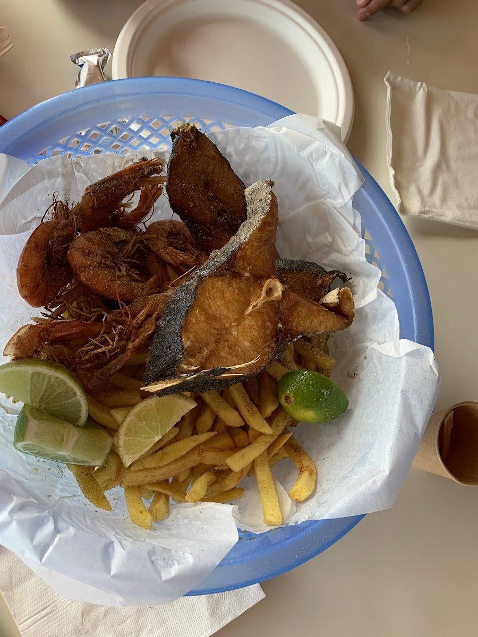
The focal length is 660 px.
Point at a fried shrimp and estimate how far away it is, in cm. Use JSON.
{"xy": [47, 258], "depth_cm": 42.3}
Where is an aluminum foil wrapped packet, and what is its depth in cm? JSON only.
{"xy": [90, 66], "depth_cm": 48.3}
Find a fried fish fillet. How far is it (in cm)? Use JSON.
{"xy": [237, 311], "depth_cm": 37.9}
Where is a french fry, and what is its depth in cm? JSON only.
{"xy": [172, 452], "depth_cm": 40.0}
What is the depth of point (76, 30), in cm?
52.0
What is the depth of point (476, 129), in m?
0.546
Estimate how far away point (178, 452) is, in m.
0.400
